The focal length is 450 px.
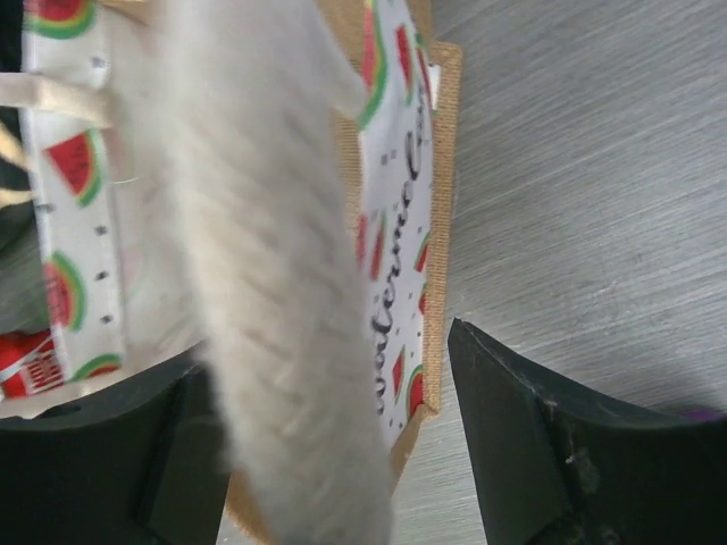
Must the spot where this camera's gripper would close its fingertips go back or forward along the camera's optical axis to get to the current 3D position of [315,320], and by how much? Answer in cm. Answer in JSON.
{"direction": "back", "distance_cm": 4.8}

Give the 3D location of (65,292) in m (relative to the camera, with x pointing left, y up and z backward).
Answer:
(0.112, -0.006, -0.169)

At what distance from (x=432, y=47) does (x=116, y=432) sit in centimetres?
24.5

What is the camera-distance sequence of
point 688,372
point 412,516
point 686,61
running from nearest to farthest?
point 686,61, point 688,372, point 412,516

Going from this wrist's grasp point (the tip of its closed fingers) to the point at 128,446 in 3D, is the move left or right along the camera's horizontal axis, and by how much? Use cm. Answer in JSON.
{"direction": "left", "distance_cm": 3.5}

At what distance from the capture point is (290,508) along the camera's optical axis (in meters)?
0.099

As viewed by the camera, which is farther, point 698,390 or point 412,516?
point 412,516

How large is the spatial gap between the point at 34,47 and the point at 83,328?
0.349 ft

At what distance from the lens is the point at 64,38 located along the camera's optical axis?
0.167 m

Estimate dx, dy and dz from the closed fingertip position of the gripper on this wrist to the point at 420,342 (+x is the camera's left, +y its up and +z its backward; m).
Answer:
(-0.040, -0.021, -0.116)

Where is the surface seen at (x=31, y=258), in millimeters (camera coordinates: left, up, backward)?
(278, 17, -377)

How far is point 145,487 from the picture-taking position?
77mm

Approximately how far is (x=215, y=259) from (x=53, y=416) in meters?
0.039

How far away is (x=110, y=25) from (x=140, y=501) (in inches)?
7.05

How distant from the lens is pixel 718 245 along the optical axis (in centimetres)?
22.4

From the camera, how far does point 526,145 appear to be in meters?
0.243

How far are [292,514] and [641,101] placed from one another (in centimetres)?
24.6

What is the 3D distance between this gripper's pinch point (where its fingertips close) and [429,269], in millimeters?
124

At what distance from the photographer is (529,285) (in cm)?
25.6

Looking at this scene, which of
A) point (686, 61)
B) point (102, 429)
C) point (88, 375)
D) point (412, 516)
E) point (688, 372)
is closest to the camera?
point (102, 429)

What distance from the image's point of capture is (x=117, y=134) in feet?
0.581

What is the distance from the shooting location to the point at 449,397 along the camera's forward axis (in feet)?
0.927

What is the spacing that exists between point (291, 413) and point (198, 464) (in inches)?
0.96

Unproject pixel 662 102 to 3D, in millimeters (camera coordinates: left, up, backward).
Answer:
(-153, 88, -221)

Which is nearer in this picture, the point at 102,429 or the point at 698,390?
the point at 102,429

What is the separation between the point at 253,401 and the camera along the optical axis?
0.319 ft
